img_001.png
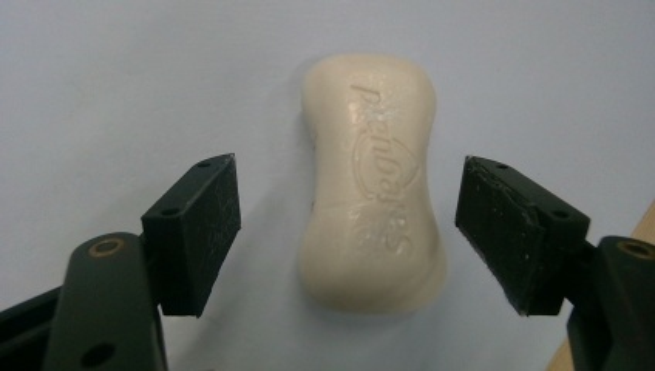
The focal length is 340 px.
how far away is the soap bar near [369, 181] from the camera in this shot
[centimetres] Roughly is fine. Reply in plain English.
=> The photo places the soap bar near [369, 181] at a depth of 11 cm.
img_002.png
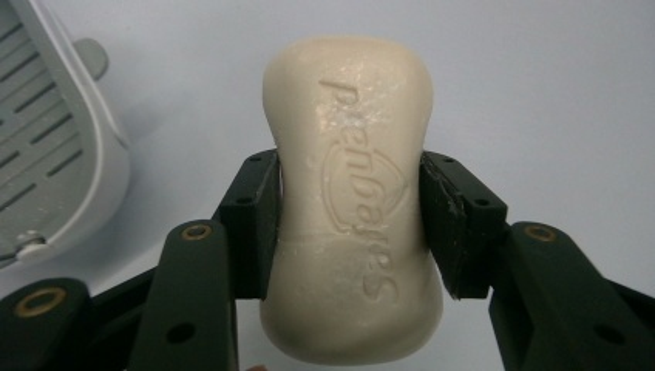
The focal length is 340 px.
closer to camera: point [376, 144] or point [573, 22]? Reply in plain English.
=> Of the two, point [376, 144] and point [573, 22], the one nearest the camera is point [376, 144].
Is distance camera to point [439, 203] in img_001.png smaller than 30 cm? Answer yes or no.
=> yes
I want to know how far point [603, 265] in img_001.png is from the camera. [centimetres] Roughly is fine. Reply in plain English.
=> Point [603, 265] in img_001.png has a depth from the camera of 6 cm.
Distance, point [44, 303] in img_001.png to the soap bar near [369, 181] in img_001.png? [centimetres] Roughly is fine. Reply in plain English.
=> The real-world distance between point [44, 303] in img_001.png and the soap bar near [369, 181] in img_001.png is approximately 8 cm.
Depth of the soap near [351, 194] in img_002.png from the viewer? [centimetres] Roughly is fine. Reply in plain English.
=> In camera coordinates, the soap near [351, 194] in img_002.png has a depth of 8 cm.
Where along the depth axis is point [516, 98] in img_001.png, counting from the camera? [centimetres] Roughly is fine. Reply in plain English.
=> Relative to the camera, point [516, 98] in img_001.png sits at a depth of 16 cm.
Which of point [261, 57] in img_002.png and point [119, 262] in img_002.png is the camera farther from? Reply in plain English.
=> Of point [261, 57] in img_002.png and point [119, 262] in img_002.png, the one with the larger depth is point [261, 57] in img_002.png.
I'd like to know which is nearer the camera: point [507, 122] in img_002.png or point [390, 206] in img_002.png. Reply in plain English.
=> The nearer to the camera, of point [507, 122] in img_002.png and point [390, 206] in img_002.png, is point [390, 206] in img_002.png.
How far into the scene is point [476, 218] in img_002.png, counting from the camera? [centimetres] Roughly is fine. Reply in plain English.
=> The distance from the camera to point [476, 218] in img_002.png is 7 cm.
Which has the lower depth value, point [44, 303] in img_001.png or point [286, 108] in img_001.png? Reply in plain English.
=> Comparing point [44, 303] in img_001.png and point [286, 108] in img_001.png, the smaller distance from the camera belongs to point [44, 303] in img_001.png.
